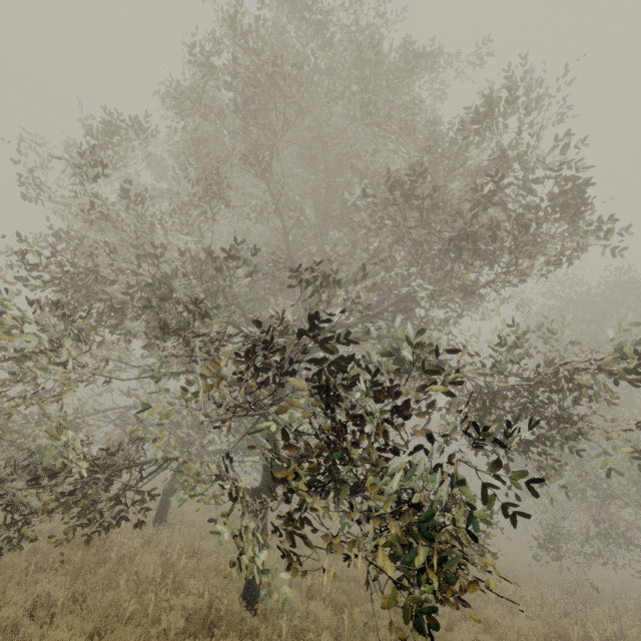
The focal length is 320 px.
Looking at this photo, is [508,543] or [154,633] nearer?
[154,633]

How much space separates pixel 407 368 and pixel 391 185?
11.6 feet

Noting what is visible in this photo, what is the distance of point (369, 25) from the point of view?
652 centimetres

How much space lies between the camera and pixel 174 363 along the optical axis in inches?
211

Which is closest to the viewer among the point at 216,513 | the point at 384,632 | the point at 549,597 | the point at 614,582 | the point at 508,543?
the point at 384,632

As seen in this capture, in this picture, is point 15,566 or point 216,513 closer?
point 15,566

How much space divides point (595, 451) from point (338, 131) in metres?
16.0

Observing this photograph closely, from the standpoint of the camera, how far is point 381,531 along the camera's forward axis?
130 inches

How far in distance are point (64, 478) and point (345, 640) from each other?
20.3 feet

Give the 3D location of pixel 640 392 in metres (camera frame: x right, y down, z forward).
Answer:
(16.24, 3.63, 16.27)

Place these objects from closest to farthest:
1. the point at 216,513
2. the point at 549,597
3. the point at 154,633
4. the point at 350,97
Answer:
the point at 154,633
the point at 350,97
the point at 549,597
the point at 216,513

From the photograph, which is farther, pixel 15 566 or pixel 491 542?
pixel 491 542

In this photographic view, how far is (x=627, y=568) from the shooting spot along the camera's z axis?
65.6ft

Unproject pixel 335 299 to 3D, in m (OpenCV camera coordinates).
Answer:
(0.24, -0.33, 5.20)

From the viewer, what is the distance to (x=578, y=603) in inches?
408

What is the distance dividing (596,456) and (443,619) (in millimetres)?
6499

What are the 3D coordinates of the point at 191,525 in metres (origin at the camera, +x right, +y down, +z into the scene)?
(-4.79, 7.62, 11.93)

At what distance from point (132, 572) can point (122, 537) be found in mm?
2606

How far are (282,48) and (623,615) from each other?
19.0m

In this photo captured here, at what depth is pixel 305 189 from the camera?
1140 cm

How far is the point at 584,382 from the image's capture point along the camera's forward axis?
16.1 ft

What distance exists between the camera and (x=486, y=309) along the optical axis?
8.05 meters

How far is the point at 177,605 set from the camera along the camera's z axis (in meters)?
6.53
